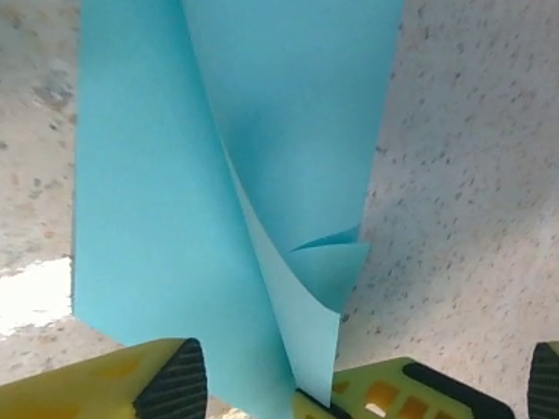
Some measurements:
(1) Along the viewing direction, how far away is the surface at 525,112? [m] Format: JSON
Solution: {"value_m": 0.259}
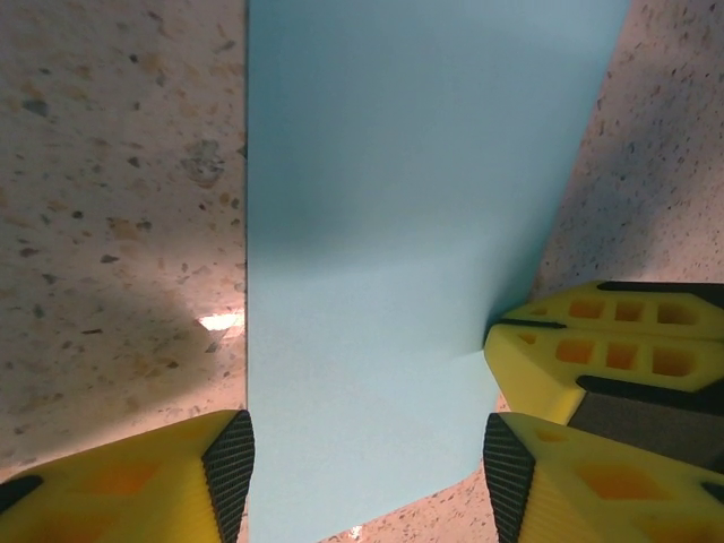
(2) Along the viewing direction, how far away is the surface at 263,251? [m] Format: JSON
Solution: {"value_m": 0.095}
